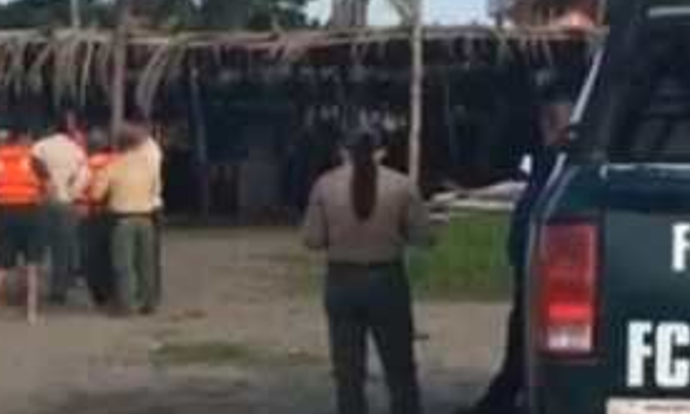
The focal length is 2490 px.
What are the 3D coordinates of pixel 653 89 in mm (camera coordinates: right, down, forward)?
(1142, -436, 9229)

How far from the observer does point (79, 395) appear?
15101 mm

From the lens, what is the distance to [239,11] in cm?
6236

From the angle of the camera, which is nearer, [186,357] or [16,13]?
[186,357]

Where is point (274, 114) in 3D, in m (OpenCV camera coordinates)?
(-1.11, -1.46, 39.21)

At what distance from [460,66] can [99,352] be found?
1759 cm

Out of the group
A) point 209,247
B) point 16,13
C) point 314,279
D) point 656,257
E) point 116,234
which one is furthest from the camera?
point 16,13

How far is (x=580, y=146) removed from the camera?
8024mm

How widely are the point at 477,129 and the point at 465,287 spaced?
14672 millimetres

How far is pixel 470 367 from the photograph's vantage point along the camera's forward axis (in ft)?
53.4

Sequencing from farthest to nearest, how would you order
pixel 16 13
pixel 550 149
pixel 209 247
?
pixel 16 13, pixel 209 247, pixel 550 149

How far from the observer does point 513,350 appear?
41.0 ft

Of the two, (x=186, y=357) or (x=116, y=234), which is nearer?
(x=186, y=357)

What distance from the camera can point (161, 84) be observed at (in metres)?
35.4

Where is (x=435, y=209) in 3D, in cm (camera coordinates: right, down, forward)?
(106, 3, 2927)

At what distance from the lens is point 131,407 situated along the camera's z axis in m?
14.4

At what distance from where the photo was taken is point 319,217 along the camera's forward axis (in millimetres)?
11790

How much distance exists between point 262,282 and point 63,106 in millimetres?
10774

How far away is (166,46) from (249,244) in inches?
159

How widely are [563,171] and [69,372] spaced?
30.2ft

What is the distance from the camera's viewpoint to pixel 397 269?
11.7 metres

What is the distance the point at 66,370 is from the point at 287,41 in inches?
709

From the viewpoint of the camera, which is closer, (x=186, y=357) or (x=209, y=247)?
(x=186, y=357)
